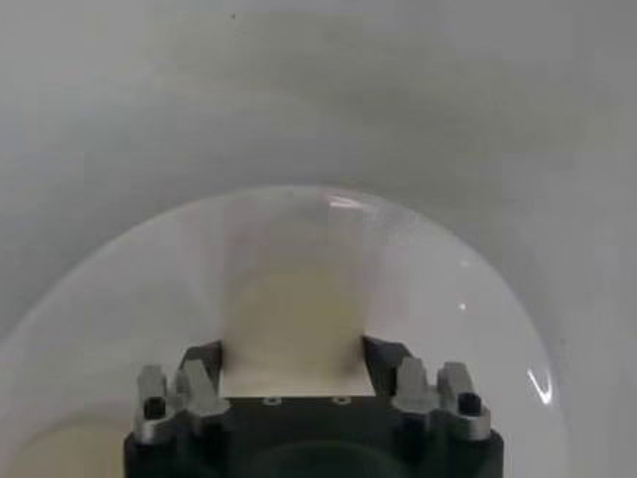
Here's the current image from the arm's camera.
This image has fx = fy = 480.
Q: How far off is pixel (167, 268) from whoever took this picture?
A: 21 centimeters
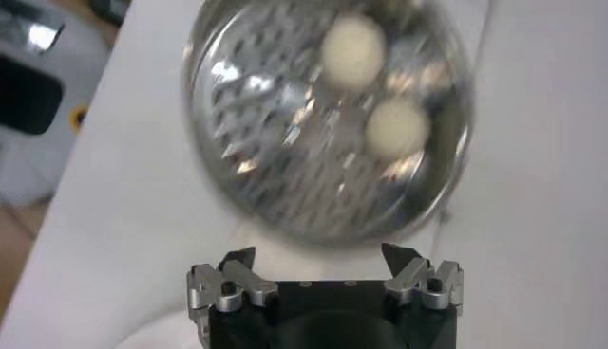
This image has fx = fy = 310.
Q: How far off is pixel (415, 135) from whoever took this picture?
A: 34 centimeters
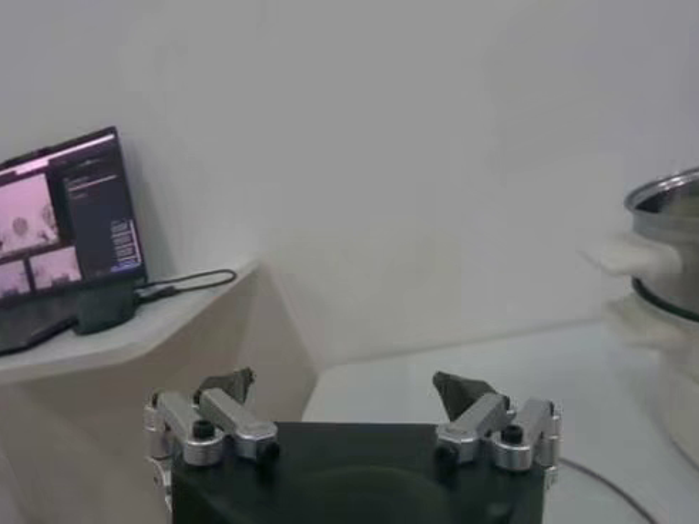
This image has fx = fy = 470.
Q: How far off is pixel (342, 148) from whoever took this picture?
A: 70 centimeters
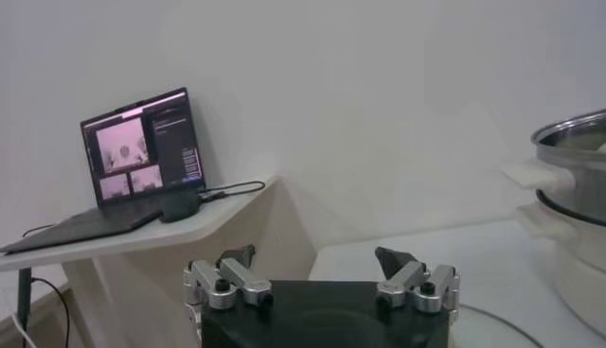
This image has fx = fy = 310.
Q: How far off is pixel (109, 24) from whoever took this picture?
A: 79 centimeters
